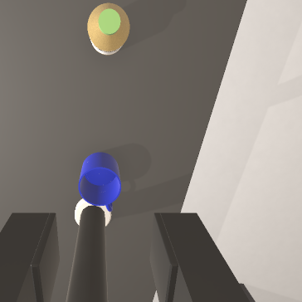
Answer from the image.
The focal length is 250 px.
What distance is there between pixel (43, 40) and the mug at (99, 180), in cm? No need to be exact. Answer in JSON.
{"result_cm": 32}
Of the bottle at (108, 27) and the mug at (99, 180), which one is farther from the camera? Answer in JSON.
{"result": "mug"}
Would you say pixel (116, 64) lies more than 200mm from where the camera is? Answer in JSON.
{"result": true}
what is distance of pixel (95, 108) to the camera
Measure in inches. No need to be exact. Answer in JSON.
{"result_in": 21}
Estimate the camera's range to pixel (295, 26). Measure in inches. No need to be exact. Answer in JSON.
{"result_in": 57}
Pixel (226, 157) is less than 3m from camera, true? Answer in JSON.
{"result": true}
